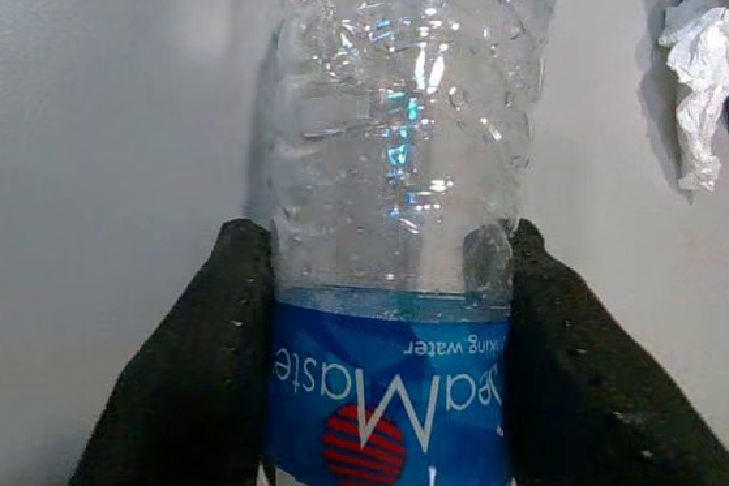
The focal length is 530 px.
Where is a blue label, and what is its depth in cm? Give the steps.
Location: (386, 407)
Edge pixels: (270, 404), (501, 420)
Apparent size = sqrt((501 - 270)^2 + (420 - 404)^2) = 232 px
True size ≈ 3.1 cm
Distance = focal length * true size / apparent size = 530 * 3.1 / 232 = 7.1 cm
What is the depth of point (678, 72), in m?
0.190
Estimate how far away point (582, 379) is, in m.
0.062
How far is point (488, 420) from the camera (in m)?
0.070
